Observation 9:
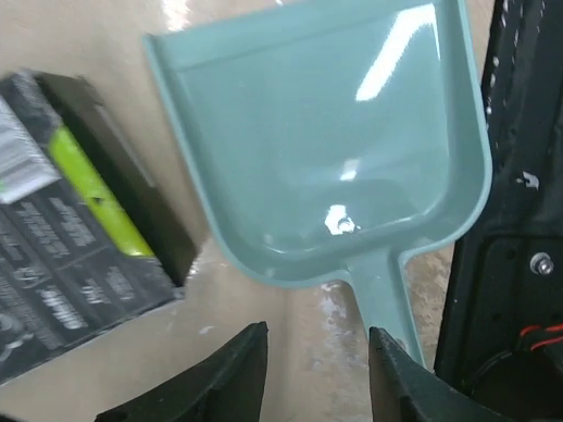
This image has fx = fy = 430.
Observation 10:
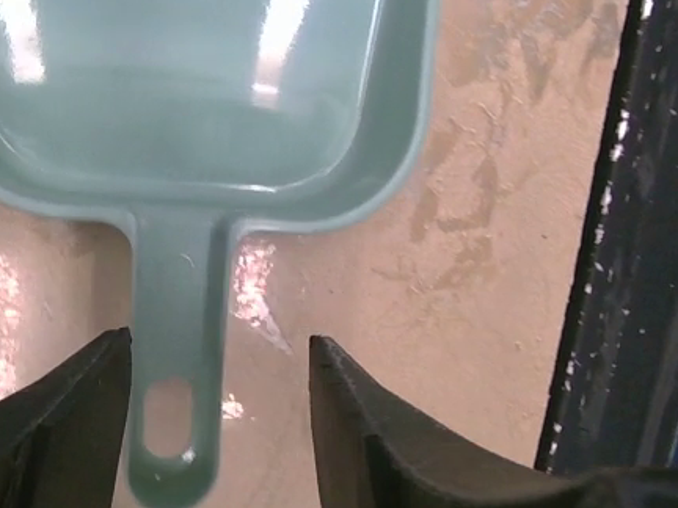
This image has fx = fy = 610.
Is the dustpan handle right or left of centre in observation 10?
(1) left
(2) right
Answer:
1
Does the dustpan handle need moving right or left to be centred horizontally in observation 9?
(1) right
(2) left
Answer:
2
